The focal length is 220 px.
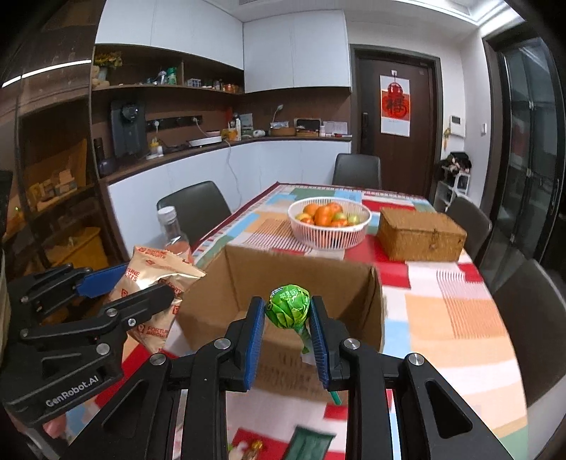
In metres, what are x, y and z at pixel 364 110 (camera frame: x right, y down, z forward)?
(0.829, -1.398, 1.883)

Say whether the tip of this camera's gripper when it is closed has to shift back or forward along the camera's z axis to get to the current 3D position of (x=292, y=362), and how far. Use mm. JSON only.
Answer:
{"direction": "forward", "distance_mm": 60}

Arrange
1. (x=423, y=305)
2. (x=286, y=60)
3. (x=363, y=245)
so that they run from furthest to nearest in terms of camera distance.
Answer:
1. (x=286, y=60)
2. (x=363, y=245)
3. (x=423, y=305)

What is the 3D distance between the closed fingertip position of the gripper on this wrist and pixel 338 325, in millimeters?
49

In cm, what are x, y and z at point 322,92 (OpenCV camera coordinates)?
(35.7, -149.8, 177.2)

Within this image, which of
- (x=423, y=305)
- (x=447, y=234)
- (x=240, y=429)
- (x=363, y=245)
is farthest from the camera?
(x=363, y=245)

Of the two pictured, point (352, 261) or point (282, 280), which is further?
point (282, 280)

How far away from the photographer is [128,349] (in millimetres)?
296

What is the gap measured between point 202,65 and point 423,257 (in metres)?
1.979

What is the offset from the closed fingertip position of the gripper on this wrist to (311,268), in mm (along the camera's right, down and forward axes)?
(34, -1, 174)

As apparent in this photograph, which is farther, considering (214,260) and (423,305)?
(423,305)

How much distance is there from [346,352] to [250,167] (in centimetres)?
199.2

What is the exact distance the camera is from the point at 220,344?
0.243 ft

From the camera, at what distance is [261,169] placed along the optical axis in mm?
2071

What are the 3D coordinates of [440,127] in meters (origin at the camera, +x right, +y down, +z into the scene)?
(1.552, -1.167, 1.541)

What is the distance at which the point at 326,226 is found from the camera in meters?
0.581

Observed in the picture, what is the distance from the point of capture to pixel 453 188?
1529 mm

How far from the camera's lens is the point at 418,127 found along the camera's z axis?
5.803ft

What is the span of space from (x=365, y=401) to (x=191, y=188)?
1.031 meters

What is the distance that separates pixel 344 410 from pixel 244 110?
8.457ft

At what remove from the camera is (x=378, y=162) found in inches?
60.60

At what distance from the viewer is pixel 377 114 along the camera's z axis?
1858 mm

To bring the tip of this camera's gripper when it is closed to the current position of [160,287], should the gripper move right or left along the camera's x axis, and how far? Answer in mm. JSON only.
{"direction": "left", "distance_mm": 77}

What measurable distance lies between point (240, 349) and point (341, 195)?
101.9 cm

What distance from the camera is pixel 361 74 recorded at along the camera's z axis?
1.682 metres

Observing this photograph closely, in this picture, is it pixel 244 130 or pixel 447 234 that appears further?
pixel 244 130

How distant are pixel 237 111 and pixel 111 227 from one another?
1.939m
